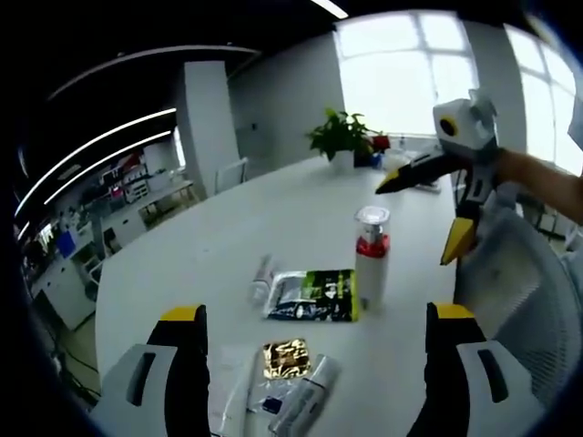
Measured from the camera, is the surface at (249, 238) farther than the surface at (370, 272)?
Yes
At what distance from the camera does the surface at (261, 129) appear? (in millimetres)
2688 millimetres
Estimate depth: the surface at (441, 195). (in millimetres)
608 millimetres
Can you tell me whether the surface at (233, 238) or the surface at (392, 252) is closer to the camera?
The surface at (392, 252)
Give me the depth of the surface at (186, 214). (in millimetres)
837 millimetres
